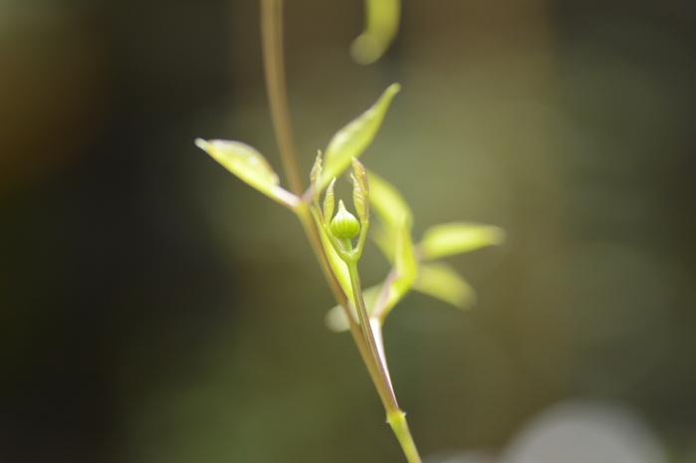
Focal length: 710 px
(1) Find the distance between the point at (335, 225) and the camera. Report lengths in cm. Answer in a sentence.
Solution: From where the picture was taken, the point at (335, 225) is about 12 cm away.
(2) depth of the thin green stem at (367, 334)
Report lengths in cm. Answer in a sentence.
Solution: The distance from the camera to the thin green stem at (367, 334) is 12 cm.
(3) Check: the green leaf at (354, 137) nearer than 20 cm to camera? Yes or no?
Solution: yes
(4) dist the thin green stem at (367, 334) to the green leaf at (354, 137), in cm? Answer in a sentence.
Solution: The thin green stem at (367, 334) and the green leaf at (354, 137) are 5 cm apart.
